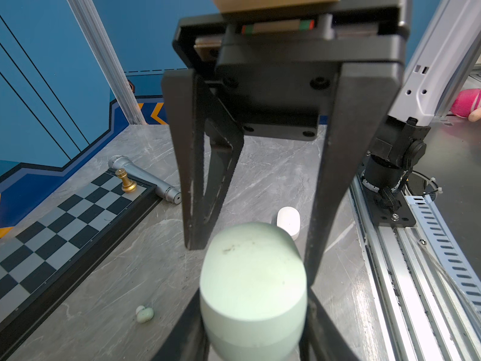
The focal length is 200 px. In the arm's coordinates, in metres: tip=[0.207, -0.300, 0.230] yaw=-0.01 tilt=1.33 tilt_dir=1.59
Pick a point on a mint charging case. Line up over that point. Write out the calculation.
Mint charging case: at (250, 281)
Spot straight below the gripper: (252, 293)
Gap right in the image ≈ 0.002 m
Gap up in the image ≈ -0.007 m, ignoring height (the point only appears above the landing spot because of the viewpoint)
Image right, in the arm's axes = (cos(yaw), sin(yaw)) = (cos(-0.01), sin(-0.01)) = (1.000, -0.010)
Image up, in the arm's axes = (-sin(yaw), cos(yaw)) = (0.010, 1.000)
Move = gap right × image right + gap up × image up = 0.002 × (1.000, -0.010) + (-0.007) × (0.010, 1.000) = (0.002, -0.007) m
Goal = tip + move = (0.207, -0.300) + (0.002, -0.007) = (0.209, -0.307) m
Length of the move = √(0.002² + (-0.007)²) = 0.007 m
Lined up already (within 0.02 m)? 0.007 < 0.02, so yes
